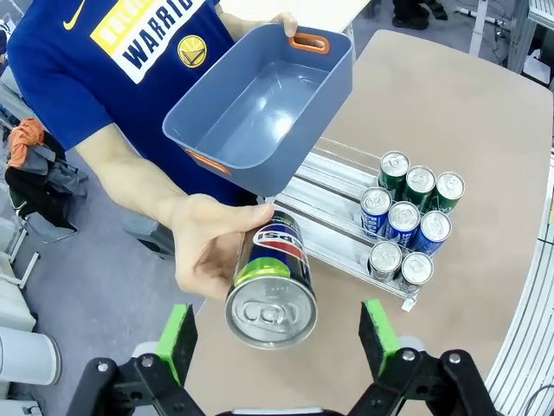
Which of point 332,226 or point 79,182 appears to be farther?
point 79,182

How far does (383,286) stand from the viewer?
1.839 feet

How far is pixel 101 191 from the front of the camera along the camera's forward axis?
6.882 feet

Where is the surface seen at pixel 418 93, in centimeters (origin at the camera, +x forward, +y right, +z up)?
(71.3, 36.5, 30.4)

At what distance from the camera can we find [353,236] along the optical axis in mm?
620

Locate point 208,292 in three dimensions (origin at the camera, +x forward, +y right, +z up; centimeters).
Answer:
(26.0, -6.0, -7.1)

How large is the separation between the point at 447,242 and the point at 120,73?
0.674 m

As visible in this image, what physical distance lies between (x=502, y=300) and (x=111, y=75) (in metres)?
0.816

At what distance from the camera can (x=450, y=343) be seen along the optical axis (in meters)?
0.491

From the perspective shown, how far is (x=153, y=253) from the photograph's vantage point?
1.776 m

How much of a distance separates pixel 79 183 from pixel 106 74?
2080 mm

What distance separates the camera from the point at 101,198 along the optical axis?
6.793ft

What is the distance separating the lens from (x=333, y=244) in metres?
0.625

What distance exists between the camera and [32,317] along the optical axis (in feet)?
5.583

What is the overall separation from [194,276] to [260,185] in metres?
0.180

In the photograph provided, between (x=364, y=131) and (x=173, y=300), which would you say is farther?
(x=173, y=300)

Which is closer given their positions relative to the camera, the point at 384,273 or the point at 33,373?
the point at 384,273

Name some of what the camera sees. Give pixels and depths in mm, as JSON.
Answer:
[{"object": "black Pepsi can", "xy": [273, 281], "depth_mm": 171}]
